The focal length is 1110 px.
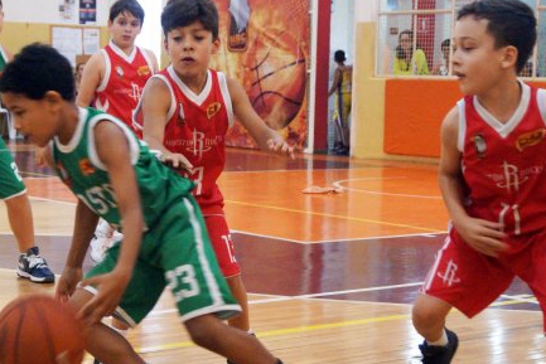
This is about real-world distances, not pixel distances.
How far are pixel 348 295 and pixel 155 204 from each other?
10.0 feet

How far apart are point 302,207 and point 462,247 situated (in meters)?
7.01

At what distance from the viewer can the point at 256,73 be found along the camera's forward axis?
64.8 feet

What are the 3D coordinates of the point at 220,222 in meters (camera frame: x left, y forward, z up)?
(0.22, 4.54, -0.17)

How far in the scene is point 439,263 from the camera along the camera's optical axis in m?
3.89

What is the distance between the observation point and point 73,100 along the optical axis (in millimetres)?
3494

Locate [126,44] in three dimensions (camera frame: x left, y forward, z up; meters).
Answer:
(0.87, 6.63, 0.82)

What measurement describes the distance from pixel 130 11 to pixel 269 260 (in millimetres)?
2084

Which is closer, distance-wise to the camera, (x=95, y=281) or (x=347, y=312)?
(x=95, y=281)

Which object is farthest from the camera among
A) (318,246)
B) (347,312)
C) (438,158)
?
(438,158)

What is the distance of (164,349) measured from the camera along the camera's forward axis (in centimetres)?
502

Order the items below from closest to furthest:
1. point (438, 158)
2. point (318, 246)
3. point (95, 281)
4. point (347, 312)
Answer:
point (95, 281)
point (347, 312)
point (318, 246)
point (438, 158)

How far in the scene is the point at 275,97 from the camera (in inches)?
762

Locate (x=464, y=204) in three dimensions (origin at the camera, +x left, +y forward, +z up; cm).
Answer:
(-67, 392, -8)

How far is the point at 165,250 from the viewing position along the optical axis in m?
3.57

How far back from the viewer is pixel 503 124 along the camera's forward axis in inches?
148

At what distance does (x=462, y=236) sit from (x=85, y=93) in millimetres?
3258

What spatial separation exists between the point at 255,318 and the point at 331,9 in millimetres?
13494

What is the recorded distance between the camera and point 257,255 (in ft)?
25.7

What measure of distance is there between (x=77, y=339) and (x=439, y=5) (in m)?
14.3

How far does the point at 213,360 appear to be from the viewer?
15.9 ft

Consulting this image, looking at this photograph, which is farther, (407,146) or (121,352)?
(407,146)
